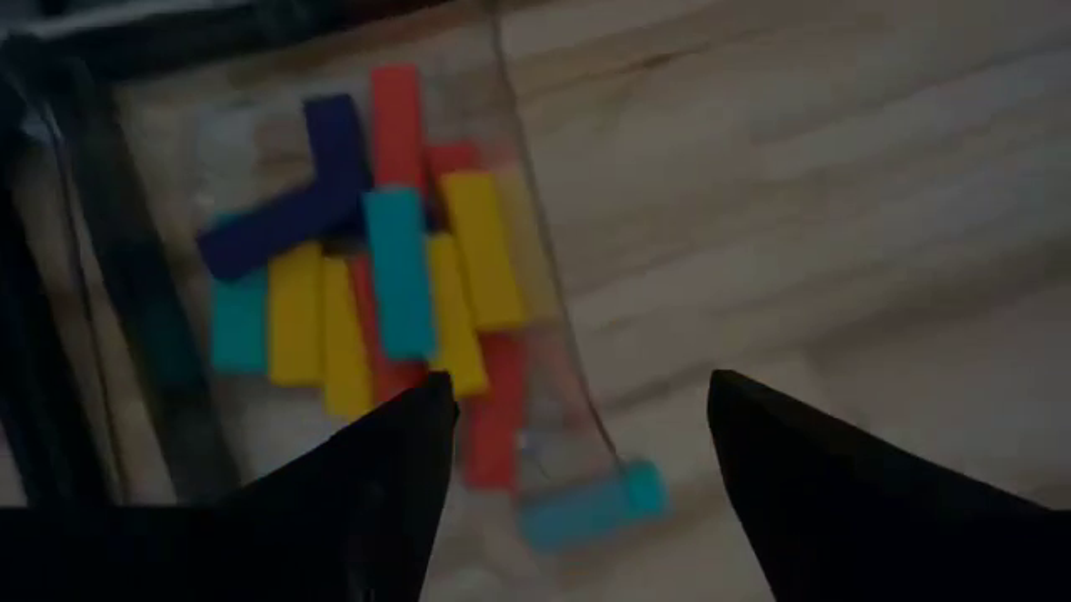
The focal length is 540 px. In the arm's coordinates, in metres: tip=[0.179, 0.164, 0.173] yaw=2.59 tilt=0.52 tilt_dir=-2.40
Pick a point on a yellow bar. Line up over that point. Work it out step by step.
Yellow bar: at (295, 367)
Going straight down, the gripper lands at: (510, 392)
Gap right in the image: about -0.102 m
Gap up in the image: about 0.013 m
Image right, in the arm's axes = (cos(yaw), sin(yaw)) = (cos(2.59), sin(2.59)) = (-0.852, 0.524)
Image up, in the arm's axes = (-sin(yaw), cos(yaw)) = (-0.524, -0.852)
Move = gap right * image right + gap up * image up = -0.102 * (-0.852, 0.524) + 0.013 * (-0.524, -0.852) = (0.080, -0.065) m
Goal = tip + move = (0.179, 0.164) + (0.080, -0.065) = (0.259, 0.099) m
Distance to move = sqrt(0.080^2 + (-0.065)^2) = 0.103 m
Lined up before moving (within 0.02 m)? 0.103 >= 0.02, so no
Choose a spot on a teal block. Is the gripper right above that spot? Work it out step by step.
Teal block: at (392, 206)
Going straight down, the gripper lands at: (510, 392)
Gap right in the image: about -0.056 m
Gap up in the image: about 0.084 m
Image right, in the arm's axes = (cos(yaw), sin(yaw)) = (cos(2.59), sin(2.59)) = (-0.852, 0.524)
Image up, in the arm's axes = (-sin(yaw), cos(yaw)) = (-0.524, -0.852)
Move = gap right * image right + gap up * image up = -0.056 * (-0.852, 0.524) + 0.084 * (-0.524, -0.852) = (0.004, -0.101) m
Goal = tip + move = (0.179, 0.164) + (0.004, -0.101) = (0.183, 0.063) m
Distance to move = sqrt(0.004^2 + (-0.101)^2) = 0.101 m
Lined up (within 0.02 m)? 0.101 >= 0.02, so no
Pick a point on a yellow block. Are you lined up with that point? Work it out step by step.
Yellow block: at (471, 383)
Going straight down, the gripper lands at: (510, 392)
Gap right in the image: about -0.019 m
Gap up in the image: about 0.005 m
Image right, in the arm's axes = (cos(yaw), sin(yaw)) = (cos(2.59), sin(2.59)) = (-0.852, 0.524)
Image up, in the arm's axes = (-sin(yaw), cos(yaw)) = (-0.524, -0.852)
Move = gap right * image right + gap up * image up = -0.019 * (-0.852, 0.524) + 0.005 * (-0.524, -0.852) = (0.014, -0.014) m
Goal = tip + move = (0.179, 0.164) + (0.014, -0.014) = (0.193, 0.150) m
Distance to move = sqrt(0.014^2 + (-0.014)^2) = 0.01980 m
Lined up (within 0.02 m)? 0.01980 < 0.02, so yes
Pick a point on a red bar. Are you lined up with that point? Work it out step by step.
Red bar: at (395, 375)
Going straight down, the gripper lands at: (510, 392)
Gap right in the image: about -0.055 m
Gap up in the image: about 0.009 m
Image right, in the arm's axes = (cos(yaw), sin(yaw)) = (cos(2.59), sin(2.59)) = (-0.852, 0.524)
Image up, in the arm's axes = (-sin(yaw), cos(yaw)) = (-0.524, -0.852)
Move = gap right * image right + gap up * image up = -0.055 * (-0.852, 0.524) + 0.009 * (-0.524, -0.852) = (0.042, -0.036) m
Goal = tip + move = (0.179, 0.164) + (0.042, -0.036) = (0.221, 0.128) m
Distance to move = sqrt(0.042^2 + (-0.036)^2) = 0.055 m
Lined up (within 0.02 m)? 0.055 >= 0.02, so no
